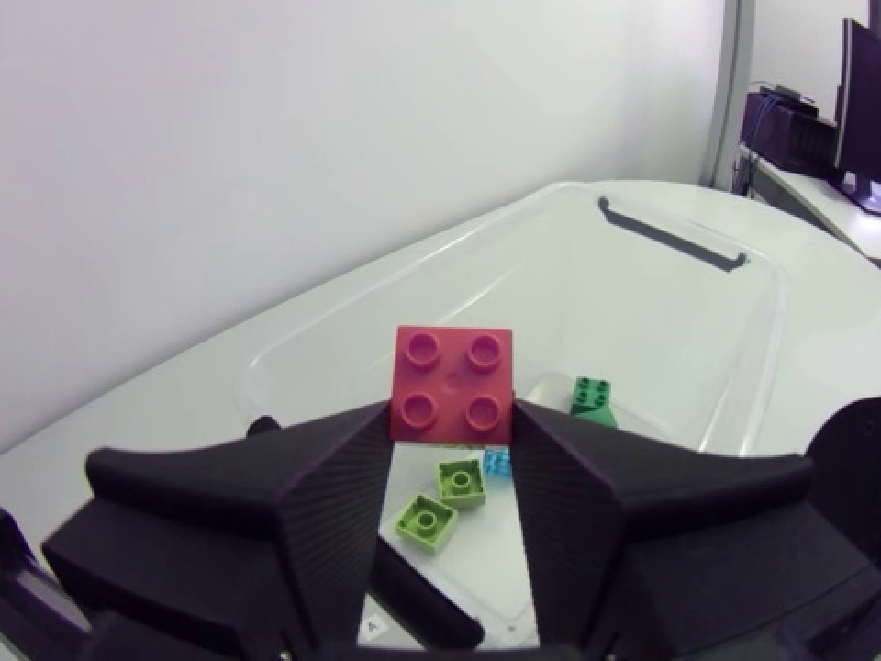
If this photo were rotated a quarter turn clockwise, which part would the dark green brick @ x=593, y=393 end up in, top or bottom?
Options: top | bottom
Answer:
bottom
Scanning the image from right to left, is the dark green brick @ x=593, y=393 passed before the red brick @ x=452, y=384?
Options: yes | no
Answer:
yes
If the rule is 'grab the red brick @ x=452, y=384 unless it is farther from the camera than the small blue brick @ x=496, y=465', should the red brick @ x=452, y=384 be grabbed?
Options: yes | no
Answer:
yes
